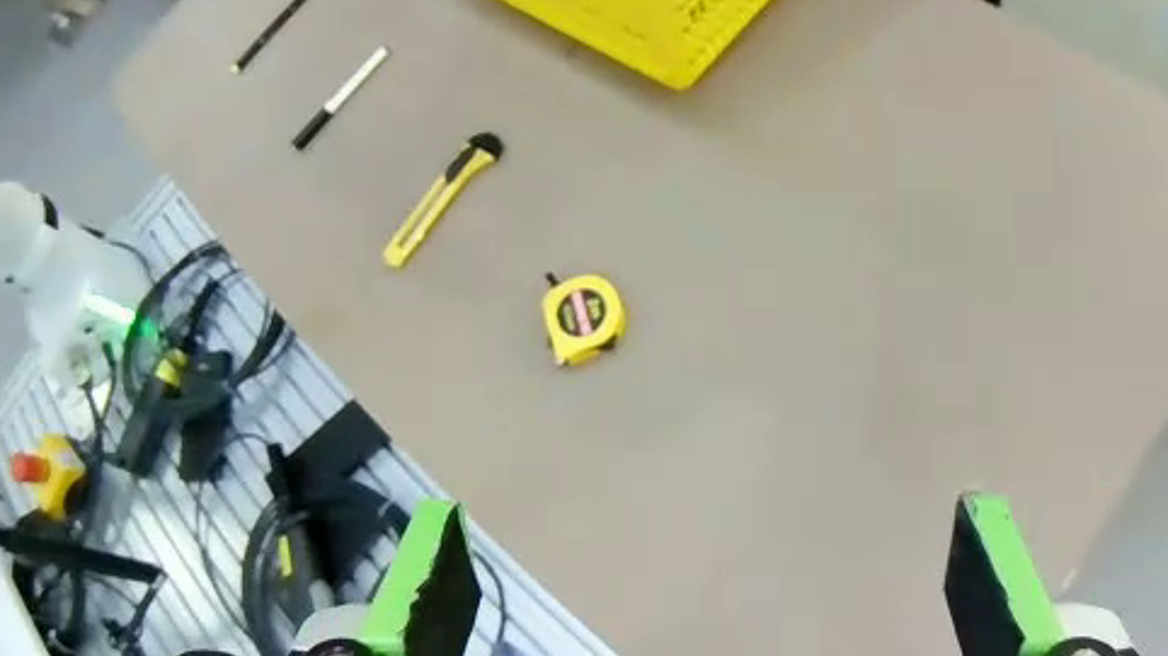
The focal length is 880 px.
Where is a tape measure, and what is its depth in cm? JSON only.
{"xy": [582, 308], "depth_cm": 64.8}
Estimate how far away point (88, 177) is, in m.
2.249
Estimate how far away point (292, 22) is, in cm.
91.4
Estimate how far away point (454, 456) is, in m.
0.638
